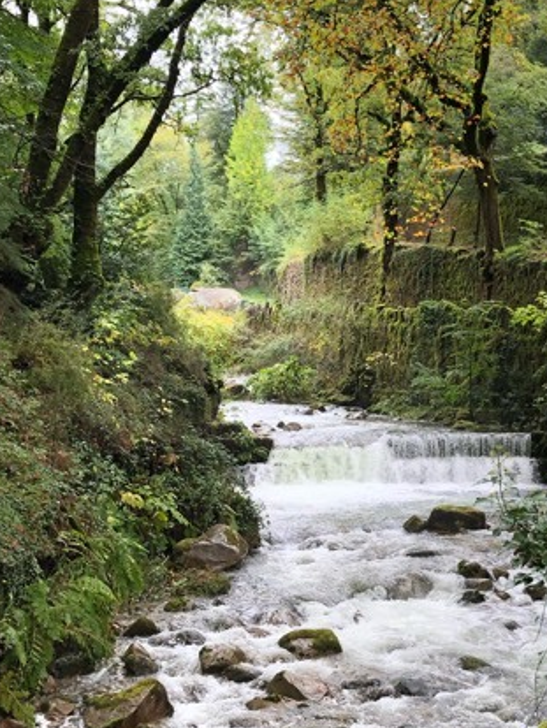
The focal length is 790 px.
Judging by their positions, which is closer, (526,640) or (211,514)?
(526,640)

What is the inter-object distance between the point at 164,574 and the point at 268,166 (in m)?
38.1

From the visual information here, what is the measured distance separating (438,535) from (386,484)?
3.63m

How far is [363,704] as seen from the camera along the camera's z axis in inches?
250

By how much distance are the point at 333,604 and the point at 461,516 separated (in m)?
3.41

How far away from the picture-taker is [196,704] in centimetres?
638

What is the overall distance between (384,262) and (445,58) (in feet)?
25.0

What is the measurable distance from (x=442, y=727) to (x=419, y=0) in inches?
442

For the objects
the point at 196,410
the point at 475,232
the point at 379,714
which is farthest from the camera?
the point at 475,232

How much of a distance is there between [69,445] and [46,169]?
14.4 feet

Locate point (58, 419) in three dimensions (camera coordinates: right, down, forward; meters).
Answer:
(-2.30, 0.60, 8.90)

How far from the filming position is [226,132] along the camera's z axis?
47429 mm

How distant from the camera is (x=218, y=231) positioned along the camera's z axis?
138ft

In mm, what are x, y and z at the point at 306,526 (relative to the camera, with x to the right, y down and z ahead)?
(552, 2518, 12209)

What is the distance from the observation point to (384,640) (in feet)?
25.0

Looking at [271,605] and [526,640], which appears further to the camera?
[271,605]

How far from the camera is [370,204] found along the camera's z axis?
71.2ft

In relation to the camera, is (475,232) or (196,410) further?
(475,232)

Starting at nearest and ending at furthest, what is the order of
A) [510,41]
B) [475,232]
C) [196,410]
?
[196,410] → [510,41] → [475,232]

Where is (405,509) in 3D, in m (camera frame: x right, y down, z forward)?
(2.22, 2.42, 12.96)

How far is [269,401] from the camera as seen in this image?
77.1 feet

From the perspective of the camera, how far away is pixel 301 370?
2371cm

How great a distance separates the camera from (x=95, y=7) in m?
11.1
